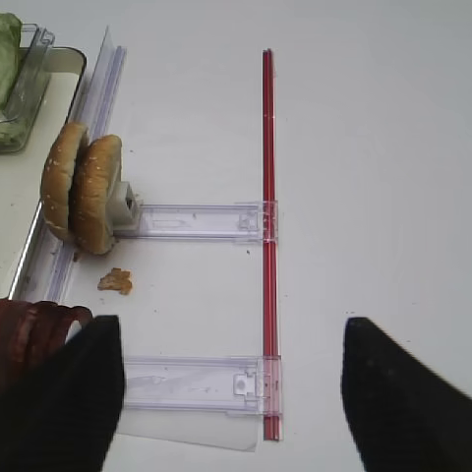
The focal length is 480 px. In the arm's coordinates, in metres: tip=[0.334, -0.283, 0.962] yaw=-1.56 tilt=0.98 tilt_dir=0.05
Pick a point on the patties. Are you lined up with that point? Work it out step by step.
Patties: at (26, 339)
Where the gripper would land, going straight down: (250, 469)
Error right in the image ≈ -0.119 m
Error up in the image ≈ 0.055 m
Image right, in the arm's axes = (cos(yaw), sin(yaw)) = (cos(-1.56), sin(-1.56)) = (0.011, -1.000)
Image up, in the arm's axes = (-sin(yaw), cos(yaw)) = (1.000, 0.011)
Move = error right * image right + error up * image up = -0.119 * (0.011, -1.000) + 0.055 * (1.000, 0.011) = (0.054, 0.120) m
Target = tip + move = (0.334, -0.283) + (0.054, 0.120) = (0.388, -0.163) m
Distance to move = sqrt(0.054^2 + 0.120^2) = 0.132 m
Lined up (within 0.02 m)? 0.132 >= 0.02, so no
